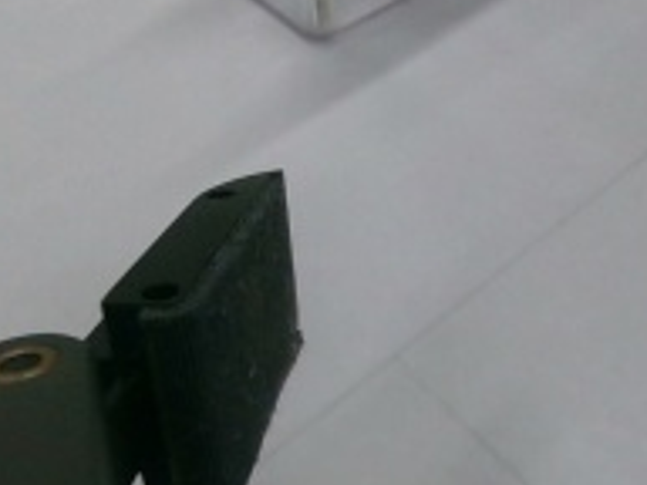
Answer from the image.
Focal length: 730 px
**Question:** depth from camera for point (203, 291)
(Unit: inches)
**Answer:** 3.3in

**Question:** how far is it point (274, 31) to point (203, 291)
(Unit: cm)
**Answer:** 19.6cm

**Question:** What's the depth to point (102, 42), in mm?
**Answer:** 262mm

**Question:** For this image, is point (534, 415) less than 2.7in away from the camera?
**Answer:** nope

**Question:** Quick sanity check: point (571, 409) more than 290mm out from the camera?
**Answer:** nope

